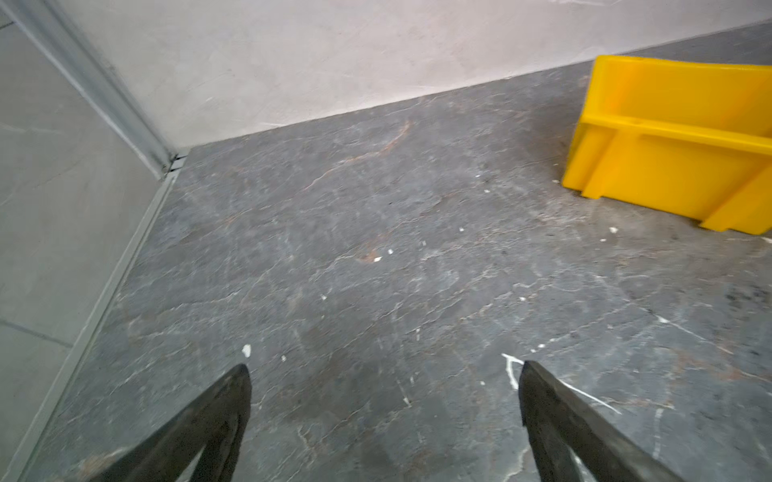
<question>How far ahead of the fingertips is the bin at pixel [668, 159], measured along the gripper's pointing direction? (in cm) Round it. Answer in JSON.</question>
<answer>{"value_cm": 15}</answer>
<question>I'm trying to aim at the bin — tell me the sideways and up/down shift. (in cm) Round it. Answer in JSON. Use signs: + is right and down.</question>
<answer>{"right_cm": 23, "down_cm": -4}</answer>
